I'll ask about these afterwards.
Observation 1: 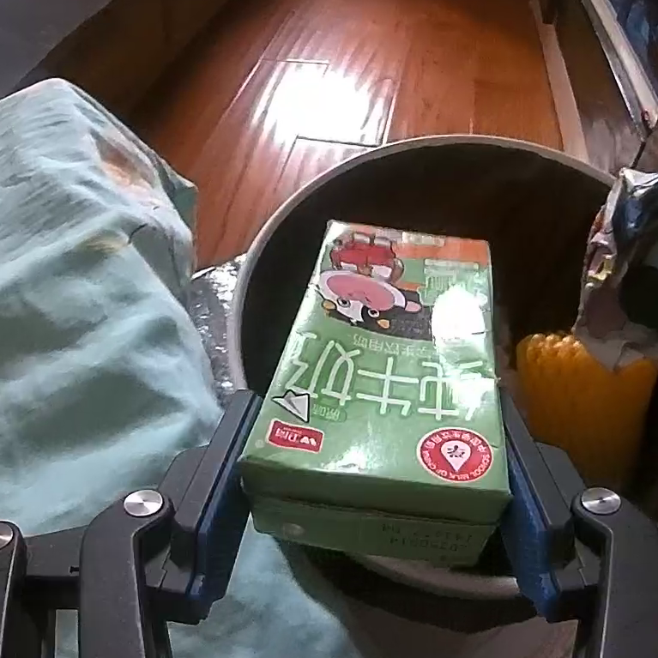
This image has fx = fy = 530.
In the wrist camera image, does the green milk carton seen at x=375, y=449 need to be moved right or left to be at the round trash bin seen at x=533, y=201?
right

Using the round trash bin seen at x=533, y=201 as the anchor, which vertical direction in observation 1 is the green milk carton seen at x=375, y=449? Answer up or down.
down

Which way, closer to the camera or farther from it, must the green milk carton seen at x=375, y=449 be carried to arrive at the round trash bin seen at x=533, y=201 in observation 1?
farther

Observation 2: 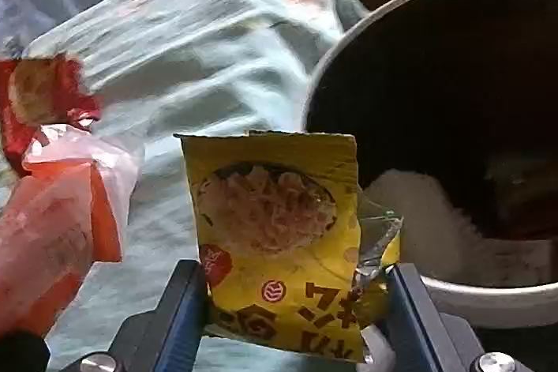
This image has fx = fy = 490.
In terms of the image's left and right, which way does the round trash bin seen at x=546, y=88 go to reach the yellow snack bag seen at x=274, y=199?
left

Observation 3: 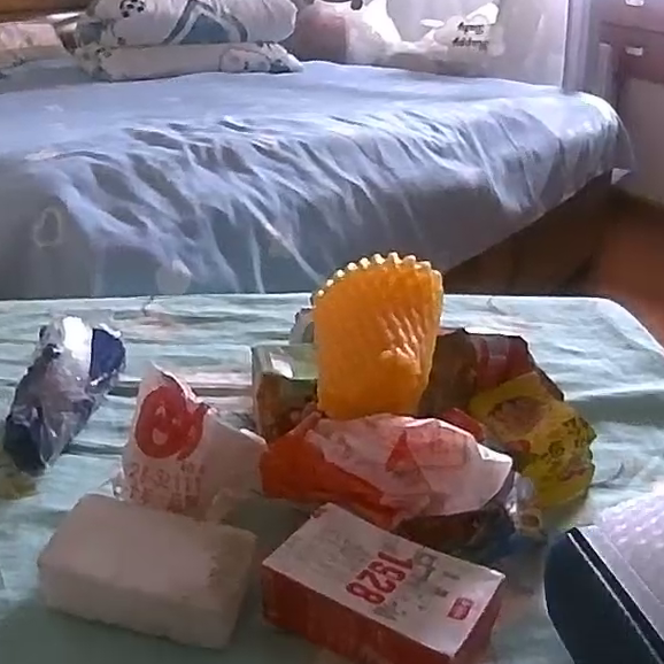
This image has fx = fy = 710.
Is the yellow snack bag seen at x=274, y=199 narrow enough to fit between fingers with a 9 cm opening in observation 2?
yes

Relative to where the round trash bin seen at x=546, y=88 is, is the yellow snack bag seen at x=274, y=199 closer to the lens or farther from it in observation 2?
closer

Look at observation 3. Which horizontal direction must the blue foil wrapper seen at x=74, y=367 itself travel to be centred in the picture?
right

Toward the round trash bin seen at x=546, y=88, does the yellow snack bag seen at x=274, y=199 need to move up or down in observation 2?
up

